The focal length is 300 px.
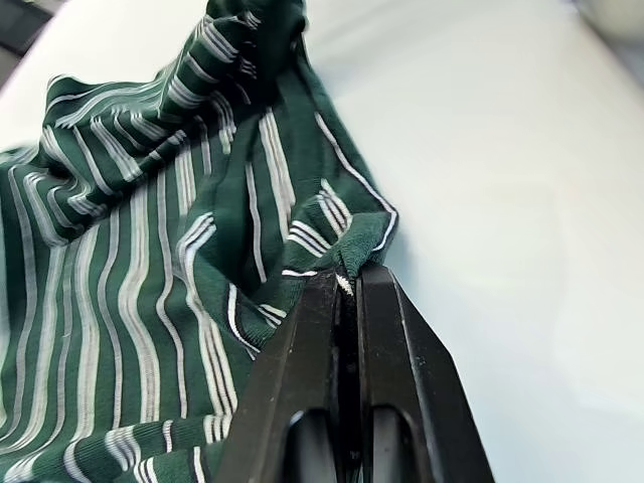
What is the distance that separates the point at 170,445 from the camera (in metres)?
0.119

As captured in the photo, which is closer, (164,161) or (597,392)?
(597,392)

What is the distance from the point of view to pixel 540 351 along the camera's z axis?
4.00 inches

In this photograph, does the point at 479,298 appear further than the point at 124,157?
No

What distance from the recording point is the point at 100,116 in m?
0.222

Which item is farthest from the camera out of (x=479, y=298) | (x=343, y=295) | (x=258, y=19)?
(x=258, y=19)

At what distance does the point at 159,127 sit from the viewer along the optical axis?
211 mm

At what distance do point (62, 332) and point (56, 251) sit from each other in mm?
75

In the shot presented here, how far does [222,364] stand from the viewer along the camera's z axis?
0.123m

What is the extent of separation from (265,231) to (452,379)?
0.118 metres

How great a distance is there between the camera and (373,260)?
98mm

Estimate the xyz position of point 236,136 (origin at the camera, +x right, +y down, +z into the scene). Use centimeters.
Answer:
(-6.0, -7.8, 19.3)

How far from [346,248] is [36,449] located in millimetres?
201

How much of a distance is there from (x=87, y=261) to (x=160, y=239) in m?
0.068

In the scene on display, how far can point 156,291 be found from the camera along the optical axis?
0.558 ft

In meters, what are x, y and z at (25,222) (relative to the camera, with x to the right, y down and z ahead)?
(-0.231, -0.027, 0.228)

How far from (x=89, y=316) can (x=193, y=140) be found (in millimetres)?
132

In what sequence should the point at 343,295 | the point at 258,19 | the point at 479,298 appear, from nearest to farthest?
the point at 343,295, the point at 479,298, the point at 258,19

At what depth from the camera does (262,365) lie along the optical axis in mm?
61

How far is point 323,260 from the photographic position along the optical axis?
10.2cm

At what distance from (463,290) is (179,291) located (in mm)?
138

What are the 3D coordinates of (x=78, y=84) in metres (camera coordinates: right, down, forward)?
(-0.205, -0.142, 0.246)
